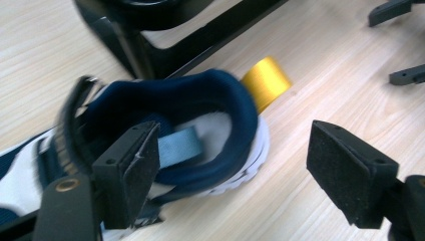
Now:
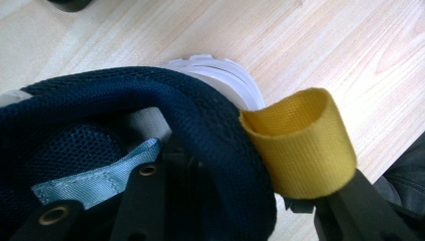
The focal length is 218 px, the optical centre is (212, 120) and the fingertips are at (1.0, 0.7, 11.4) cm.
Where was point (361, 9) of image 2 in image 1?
[340, 97]
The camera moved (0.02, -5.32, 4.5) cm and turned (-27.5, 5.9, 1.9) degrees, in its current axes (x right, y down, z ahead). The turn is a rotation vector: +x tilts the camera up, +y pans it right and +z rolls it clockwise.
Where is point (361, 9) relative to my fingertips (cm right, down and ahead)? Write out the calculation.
Match in image 1: (340, 97)
Lens distortion: small
Corrected for the turn = (340, 97) rotated by (27.5, -5.9, -1.9) degrees = (329, -24)
Shift in y = -24 − 9 = -33 px
Pixels from centre = -24 − 120 = -144 px
Depth = (focal length × move down − pixels from centre × move ahead) / shift = (218 × (-5.32) − (-144) × 4.5) / (-33) = (-1159.76 − (-648)) / (-33) = -511.76 / (-33) = 15.5 cm
Right of the camera ≈ 10.7 cm
Down from the camera ≈ -8.0 cm
From the fingertips = (right, down, depth) − fingertips = (10.7, -8.0, 15.5) − (1.0, 0.7, 11.4) = (9.7, -8.7, 4.1) cm
Between the fingers? no
